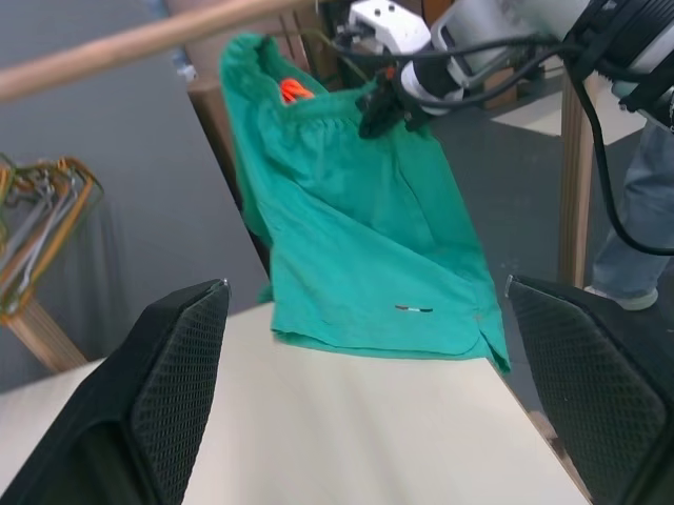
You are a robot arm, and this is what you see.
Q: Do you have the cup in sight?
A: No.
Q: Is the spot at 309,347 less than 70 cm from the camera?
A: Yes.
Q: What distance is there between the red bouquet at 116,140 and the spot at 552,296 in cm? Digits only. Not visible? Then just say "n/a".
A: n/a
Q: the depth at the shorts at 348,241 in cm? Digits only. Not visible? Then just say "n/a".
A: 47
Q: So how far away from us is the spot at 410,133 in this picture in cm? Digits only.
A: 42
